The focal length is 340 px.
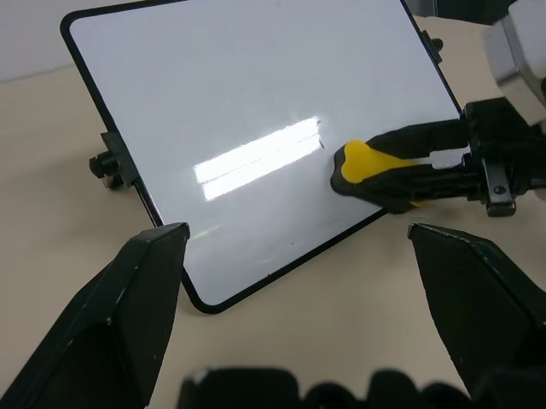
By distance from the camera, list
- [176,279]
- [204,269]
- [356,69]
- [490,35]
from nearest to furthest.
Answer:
[176,279] → [490,35] → [204,269] → [356,69]

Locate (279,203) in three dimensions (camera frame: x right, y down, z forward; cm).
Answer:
(0.5, -0.2, 22.0)

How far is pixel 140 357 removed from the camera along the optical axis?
6.7 cm

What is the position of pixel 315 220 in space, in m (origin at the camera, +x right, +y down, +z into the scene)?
(0.029, 0.009, 0.226)

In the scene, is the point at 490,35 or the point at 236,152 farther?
the point at 236,152

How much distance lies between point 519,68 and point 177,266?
0.158 metres

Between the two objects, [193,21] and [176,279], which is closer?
[176,279]

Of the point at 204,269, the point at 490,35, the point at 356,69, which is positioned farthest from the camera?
the point at 356,69

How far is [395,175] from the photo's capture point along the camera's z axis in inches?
8.51

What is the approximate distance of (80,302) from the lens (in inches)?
2.43

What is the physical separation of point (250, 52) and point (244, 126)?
5.4 centimetres

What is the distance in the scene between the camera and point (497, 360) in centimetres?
6.5

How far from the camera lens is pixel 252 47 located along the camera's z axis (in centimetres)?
23.1

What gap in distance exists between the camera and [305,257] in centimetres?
22.0

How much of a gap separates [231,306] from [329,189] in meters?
0.102

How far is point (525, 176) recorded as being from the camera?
198mm

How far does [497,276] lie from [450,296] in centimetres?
1.7

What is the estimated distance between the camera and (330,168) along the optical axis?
0.236 meters

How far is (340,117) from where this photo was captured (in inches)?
9.66

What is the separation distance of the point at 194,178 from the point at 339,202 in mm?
100

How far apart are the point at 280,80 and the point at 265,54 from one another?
0.069ft

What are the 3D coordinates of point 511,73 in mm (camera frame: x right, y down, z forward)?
(104, -58, 143)
